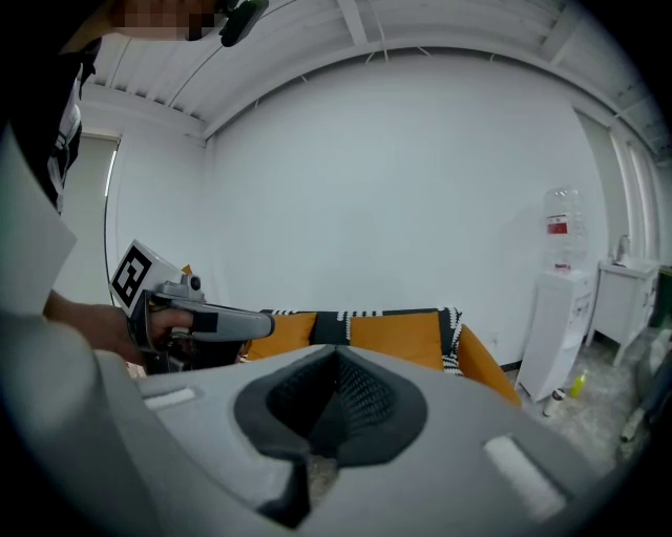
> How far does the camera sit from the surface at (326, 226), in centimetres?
about 107.2 centimetres
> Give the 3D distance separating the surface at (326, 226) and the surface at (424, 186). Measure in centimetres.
about 69.1 centimetres
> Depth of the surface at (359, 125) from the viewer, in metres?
about 0.892 metres
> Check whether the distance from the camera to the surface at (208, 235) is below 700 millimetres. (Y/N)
N
